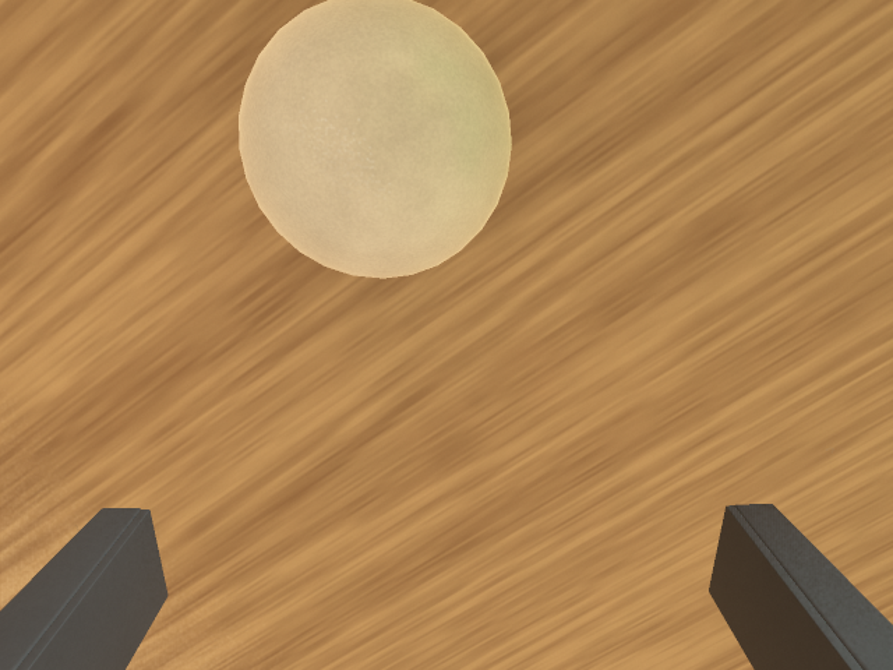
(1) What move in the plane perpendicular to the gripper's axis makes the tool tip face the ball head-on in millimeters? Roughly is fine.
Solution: 13 millimetres to the left, then 71 millimetres up
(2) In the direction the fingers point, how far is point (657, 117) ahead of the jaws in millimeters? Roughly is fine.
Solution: About 102 millimetres
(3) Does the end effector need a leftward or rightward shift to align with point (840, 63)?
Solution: Right
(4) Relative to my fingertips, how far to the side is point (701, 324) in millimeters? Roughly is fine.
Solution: 90 millimetres to the right
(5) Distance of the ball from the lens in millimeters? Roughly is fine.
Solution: About 111 millimetres
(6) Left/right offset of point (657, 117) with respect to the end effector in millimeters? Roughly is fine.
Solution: 67 millimetres to the right
